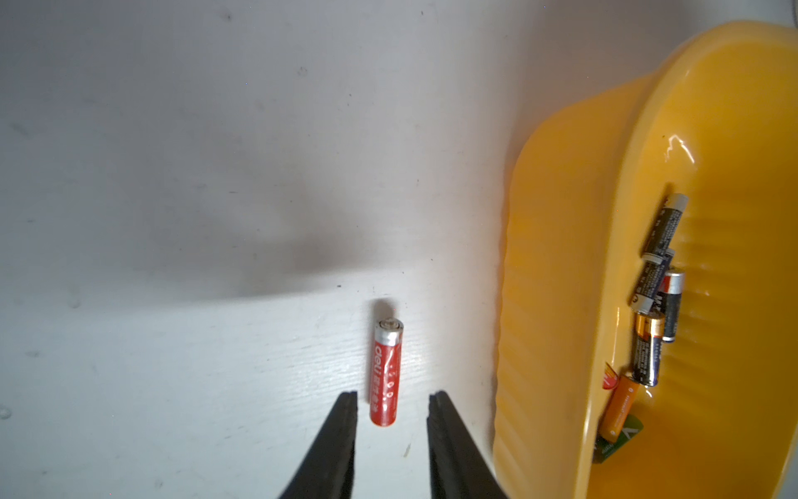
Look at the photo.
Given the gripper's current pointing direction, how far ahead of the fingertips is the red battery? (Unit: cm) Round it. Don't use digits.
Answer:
three centimetres
